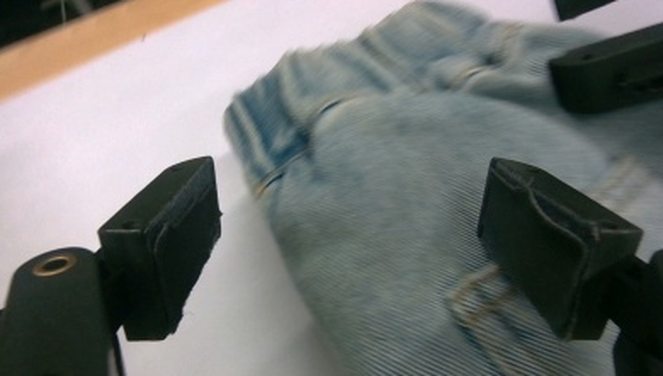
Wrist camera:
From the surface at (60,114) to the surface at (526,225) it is 0.25 m.
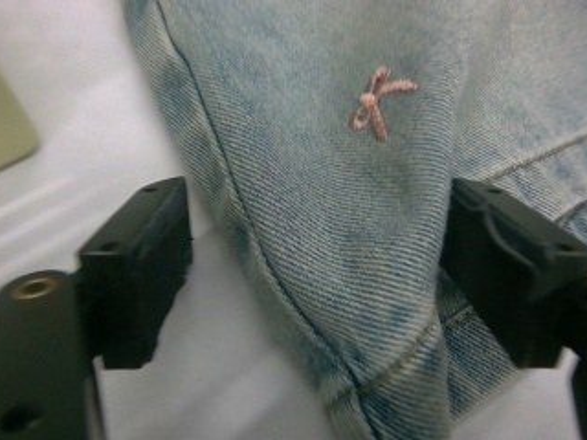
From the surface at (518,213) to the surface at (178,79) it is 0.09 m.
